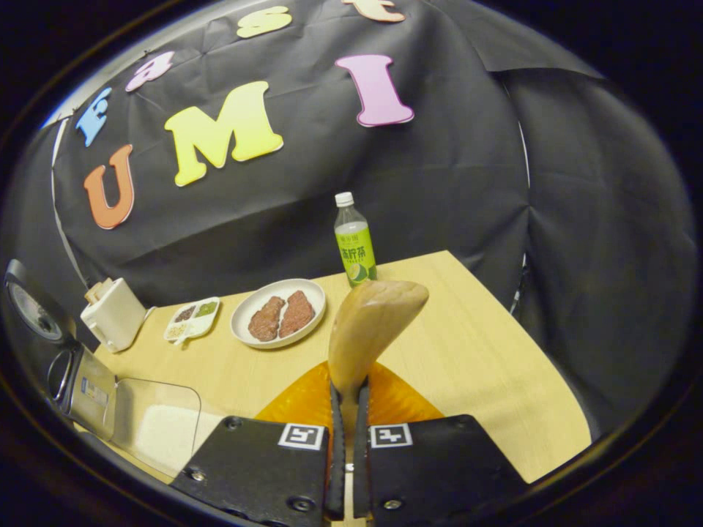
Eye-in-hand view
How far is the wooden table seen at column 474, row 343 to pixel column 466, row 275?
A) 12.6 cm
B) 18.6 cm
B
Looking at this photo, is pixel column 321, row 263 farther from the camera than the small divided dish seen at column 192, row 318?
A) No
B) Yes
B
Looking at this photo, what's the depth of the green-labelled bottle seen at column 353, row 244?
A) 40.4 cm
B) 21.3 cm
A
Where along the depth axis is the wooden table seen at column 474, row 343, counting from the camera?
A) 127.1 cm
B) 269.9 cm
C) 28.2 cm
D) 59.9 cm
C
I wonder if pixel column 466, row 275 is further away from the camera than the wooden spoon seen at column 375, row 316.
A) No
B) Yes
B
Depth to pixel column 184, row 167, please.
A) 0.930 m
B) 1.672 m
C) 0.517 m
C
